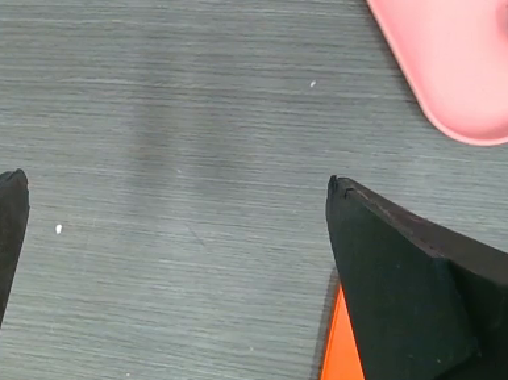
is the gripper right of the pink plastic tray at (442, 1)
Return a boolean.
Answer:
False
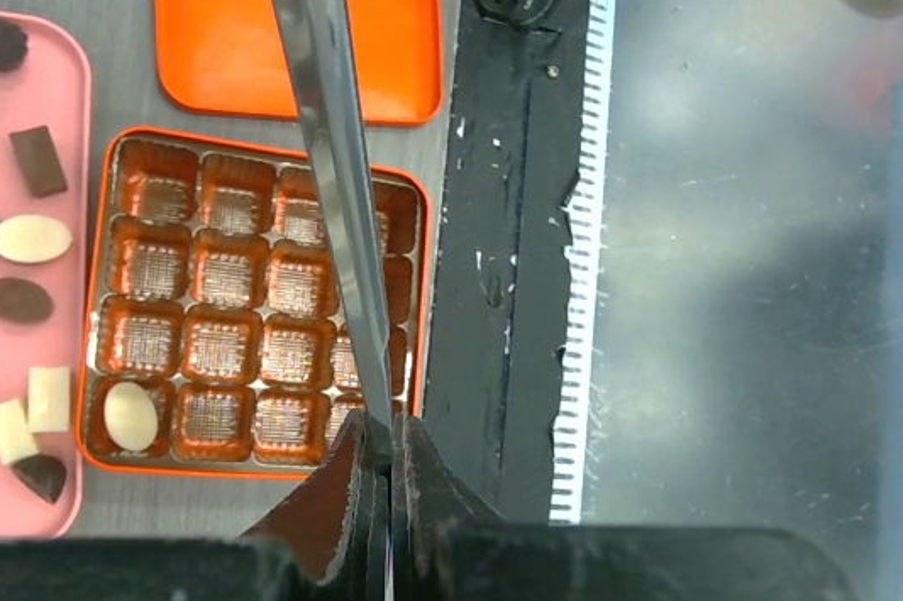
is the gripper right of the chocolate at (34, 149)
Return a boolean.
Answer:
True
